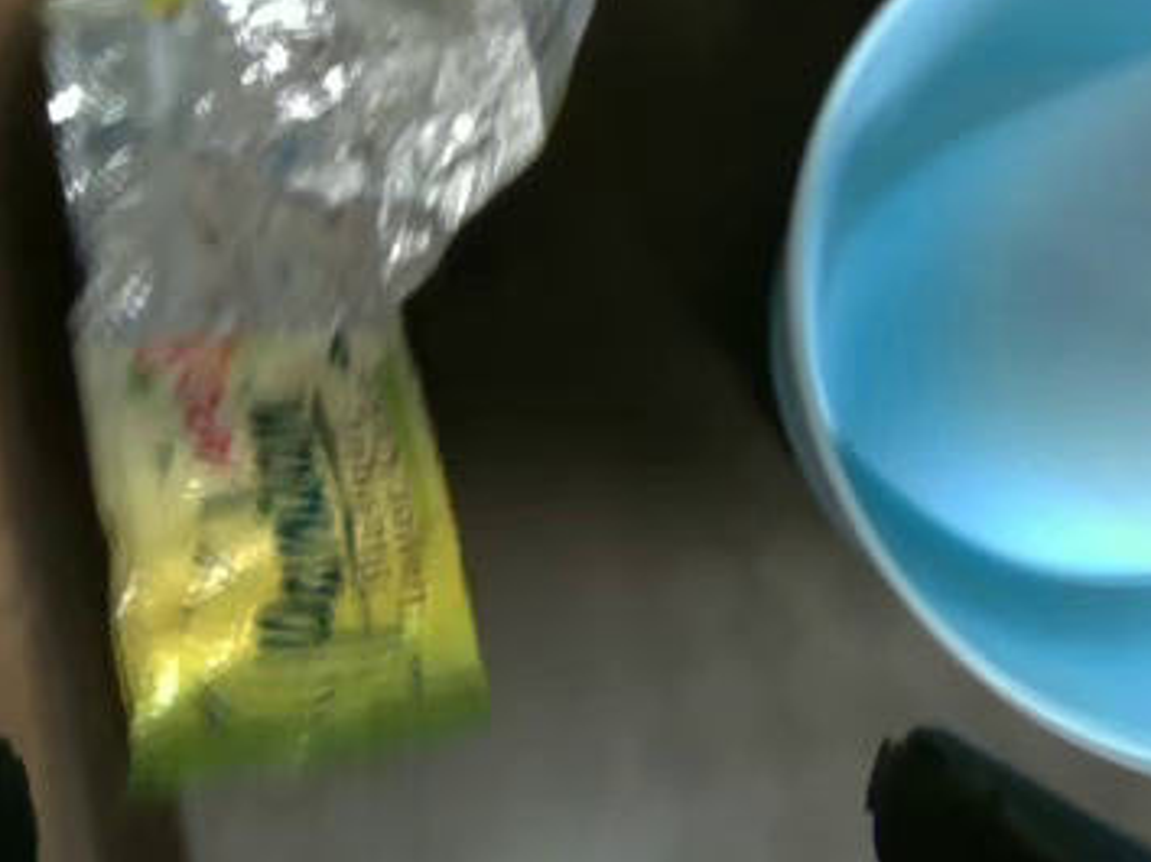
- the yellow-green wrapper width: 5.4 centimeters.
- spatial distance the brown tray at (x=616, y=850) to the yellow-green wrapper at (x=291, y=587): 7.1 centimeters.
